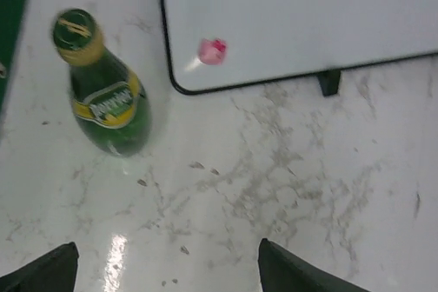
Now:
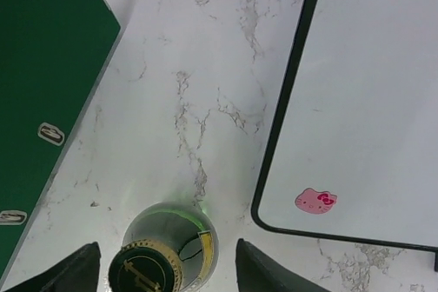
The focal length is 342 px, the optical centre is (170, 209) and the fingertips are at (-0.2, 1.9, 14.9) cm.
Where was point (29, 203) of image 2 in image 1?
out of view
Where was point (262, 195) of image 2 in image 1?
[172, 57]
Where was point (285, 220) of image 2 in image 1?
[198, 78]
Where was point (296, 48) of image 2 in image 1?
out of view
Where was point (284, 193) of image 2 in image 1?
[187, 50]
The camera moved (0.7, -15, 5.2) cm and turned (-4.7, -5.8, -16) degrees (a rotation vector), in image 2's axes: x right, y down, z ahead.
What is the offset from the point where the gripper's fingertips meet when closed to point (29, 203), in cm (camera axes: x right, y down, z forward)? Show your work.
Same point in image 1: out of view, so can't triangulate
Depth ≈ 31.2 cm
Right of the camera = (x - centre x) × depth / focal length = (29 - 170) × 31.2 / 342 = -12.9 cm
Down from the camera = (y - centre y) × depth / focal length = (203 - 209) × 31.2 / 342 = -0.5 cm
From the fingertips = (right, down, depth) - fingertips = (-12.9, -0.5, 31.2) - (-0.2, 1.9, 14.9) = (-12.7, -2.4, 16.3) cm
Between the fingers? no
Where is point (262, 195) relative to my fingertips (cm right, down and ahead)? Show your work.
Same point in image 1: (172, 57)
Lens distortion: small
Corrected for the turn = (172, 57) rotated by (4.7, 5.8, 16) degrees = (255, 32)
Shift in y = 32 - 195 = -163 px
Pixels from centre = 32 - 209 = -177 px
Depth = (focal length × move down - pixels from centre × move ahead) / shift = (342 × (-15) - (-177) × 5.2) / (-163) = (-5130 - (-920.4)) / (-163) = -4209.6 / (-163) = 25.8 cm
Right of the camera = (x - centre x) × depth / focal length = (262 - 170) × 25.8 / 342 = 6.9 cm
Down from the camera = (y - centre y) × depth / focal length = (195 - 209) × 25.8 / 342 = -1.1 cm
From the fingertips = (right, down, depth) - fingertips = (6.9, -1.1, 25.8) - (-0.2, 1.9, 14.9) = (7.1, -3.0, 10.9) cm
Between the fingers? no
